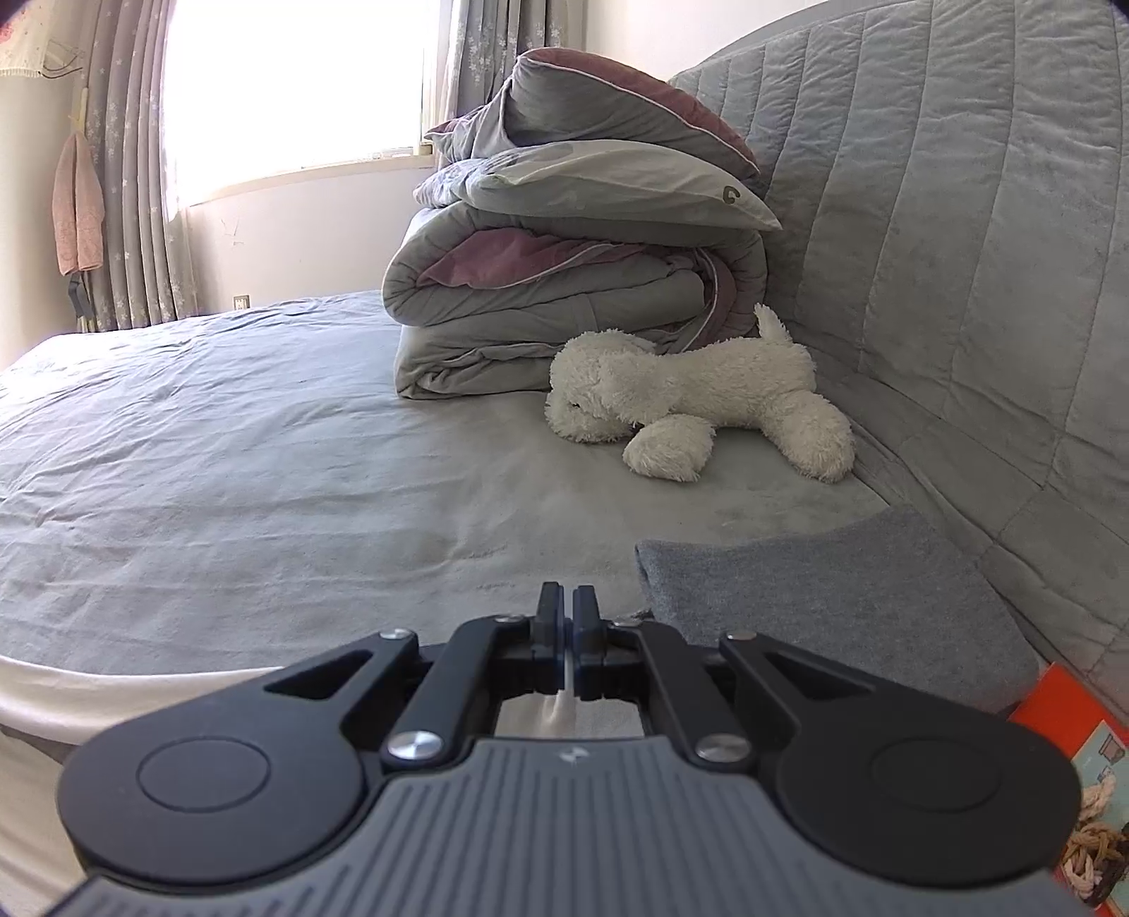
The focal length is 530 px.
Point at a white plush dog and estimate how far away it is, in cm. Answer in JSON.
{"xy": [692, 410], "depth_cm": 51.3}
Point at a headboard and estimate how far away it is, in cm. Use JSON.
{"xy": [953, 247], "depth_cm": 39.1}
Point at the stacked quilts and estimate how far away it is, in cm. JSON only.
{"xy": [565, 283], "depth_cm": 64.8}
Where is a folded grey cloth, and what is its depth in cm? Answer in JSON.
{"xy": [833, 607], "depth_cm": 26.7}
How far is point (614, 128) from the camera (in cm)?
59.9
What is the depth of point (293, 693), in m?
0.068
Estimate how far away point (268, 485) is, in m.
0.463
